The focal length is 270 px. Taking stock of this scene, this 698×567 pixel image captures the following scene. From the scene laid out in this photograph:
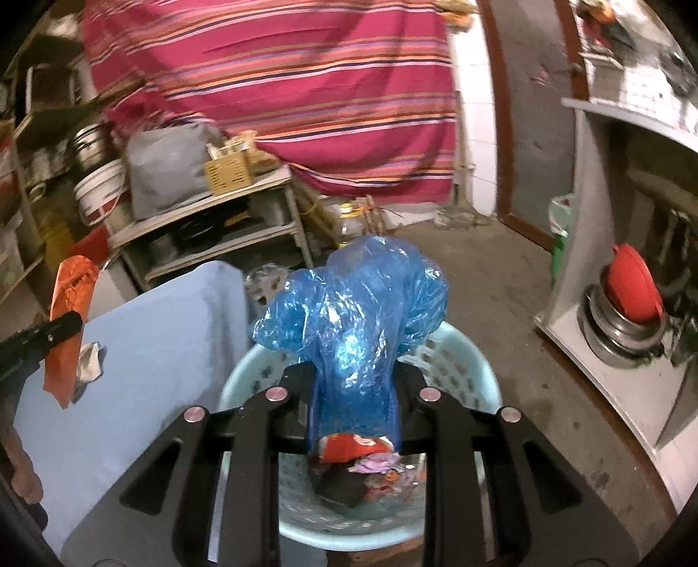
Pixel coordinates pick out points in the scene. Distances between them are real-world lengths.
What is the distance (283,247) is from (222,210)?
345 millimetres

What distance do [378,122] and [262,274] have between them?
0.92m

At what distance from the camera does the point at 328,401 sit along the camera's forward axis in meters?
0.09

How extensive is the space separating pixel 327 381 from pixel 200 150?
1.01 m

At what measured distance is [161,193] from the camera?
2.770ft

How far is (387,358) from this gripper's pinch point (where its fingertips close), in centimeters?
3.6

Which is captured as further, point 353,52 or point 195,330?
point 353,52

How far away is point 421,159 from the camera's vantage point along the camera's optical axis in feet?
4.41

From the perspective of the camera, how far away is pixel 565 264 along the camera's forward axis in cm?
51.9

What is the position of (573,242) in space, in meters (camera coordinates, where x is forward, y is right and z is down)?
(0.479, 0.546, -0.086)

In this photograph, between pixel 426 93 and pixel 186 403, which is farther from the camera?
pixel 426 93

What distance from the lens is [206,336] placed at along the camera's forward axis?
0.33m

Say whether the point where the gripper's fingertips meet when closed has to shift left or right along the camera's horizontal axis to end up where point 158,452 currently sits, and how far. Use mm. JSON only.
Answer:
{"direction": "left", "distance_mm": 49}

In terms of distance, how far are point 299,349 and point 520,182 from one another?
5.183ft

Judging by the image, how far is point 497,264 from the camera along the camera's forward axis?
1167mm

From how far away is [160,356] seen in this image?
0.31m

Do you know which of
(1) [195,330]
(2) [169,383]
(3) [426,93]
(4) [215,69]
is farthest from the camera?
(3) [426,93]

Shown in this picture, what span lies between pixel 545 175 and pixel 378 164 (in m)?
0.90

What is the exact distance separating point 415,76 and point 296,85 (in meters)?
0.61

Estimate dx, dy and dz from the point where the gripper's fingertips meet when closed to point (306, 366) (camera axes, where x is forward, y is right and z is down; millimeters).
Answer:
(-36, -16, -5)

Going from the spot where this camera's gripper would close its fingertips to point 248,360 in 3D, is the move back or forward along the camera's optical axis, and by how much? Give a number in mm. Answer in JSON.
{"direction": "forward", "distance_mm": 128}

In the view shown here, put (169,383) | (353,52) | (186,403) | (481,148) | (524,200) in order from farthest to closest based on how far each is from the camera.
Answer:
1. (481,148)
2. (524,200)
3. (353,52)
4. (169,383)
5. (186,403)

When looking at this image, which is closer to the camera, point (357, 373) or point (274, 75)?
point (357, 373)

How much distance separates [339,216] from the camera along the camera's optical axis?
130.2 cm

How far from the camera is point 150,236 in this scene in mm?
916

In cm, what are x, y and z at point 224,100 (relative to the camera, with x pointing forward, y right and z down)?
(93.3, -56.7, -80.7)

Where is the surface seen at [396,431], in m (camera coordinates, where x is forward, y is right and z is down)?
(0.065, 0.013, 0.042)
